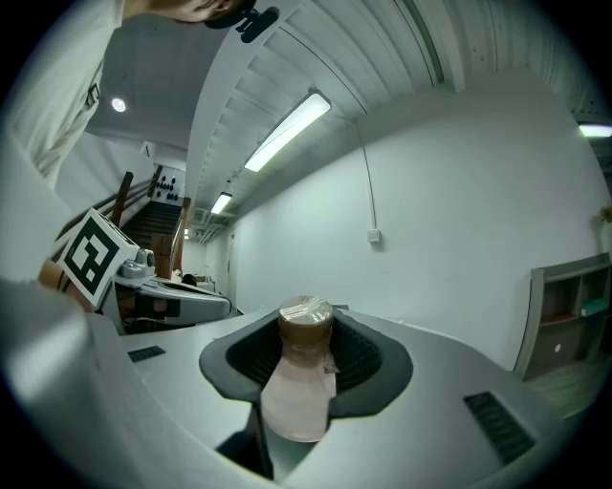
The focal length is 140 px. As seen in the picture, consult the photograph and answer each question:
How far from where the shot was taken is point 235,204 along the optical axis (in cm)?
371.8

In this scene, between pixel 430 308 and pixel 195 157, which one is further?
pixel 195 157

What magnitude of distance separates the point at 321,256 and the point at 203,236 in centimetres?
507.5

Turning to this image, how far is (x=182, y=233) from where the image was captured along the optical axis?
8.341 feet

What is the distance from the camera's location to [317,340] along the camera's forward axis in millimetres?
77

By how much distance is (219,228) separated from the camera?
4.722 metres

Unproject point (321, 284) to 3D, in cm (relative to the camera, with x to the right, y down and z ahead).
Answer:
(14.9, 39.7, 135.1)

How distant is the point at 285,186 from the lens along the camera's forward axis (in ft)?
6.751

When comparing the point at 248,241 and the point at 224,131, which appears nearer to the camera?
the point at 224,131

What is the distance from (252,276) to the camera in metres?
2.567

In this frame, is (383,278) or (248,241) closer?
(383,278)

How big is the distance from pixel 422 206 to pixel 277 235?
1721 mm

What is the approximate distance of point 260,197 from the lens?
8.875 feet

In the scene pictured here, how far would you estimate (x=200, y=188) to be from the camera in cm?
271.1

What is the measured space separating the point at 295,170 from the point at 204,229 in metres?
4.288

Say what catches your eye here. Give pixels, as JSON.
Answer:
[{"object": "small pale pink bottle", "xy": [298, 378]}]

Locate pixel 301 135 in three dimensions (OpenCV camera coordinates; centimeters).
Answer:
(-5.4, -130.4, 151.6)

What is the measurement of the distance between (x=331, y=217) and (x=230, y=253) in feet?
11.663
